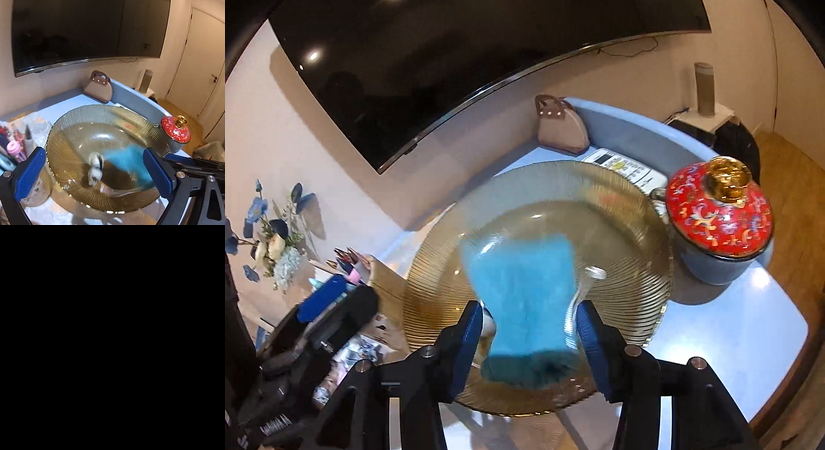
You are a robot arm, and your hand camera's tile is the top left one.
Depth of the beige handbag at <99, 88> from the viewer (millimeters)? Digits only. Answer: 471
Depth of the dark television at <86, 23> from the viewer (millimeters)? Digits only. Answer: 268
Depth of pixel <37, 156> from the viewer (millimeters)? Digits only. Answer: 82
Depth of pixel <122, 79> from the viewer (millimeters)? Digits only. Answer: 829
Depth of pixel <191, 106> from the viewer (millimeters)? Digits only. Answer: 2216
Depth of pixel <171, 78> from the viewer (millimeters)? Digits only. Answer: 2244
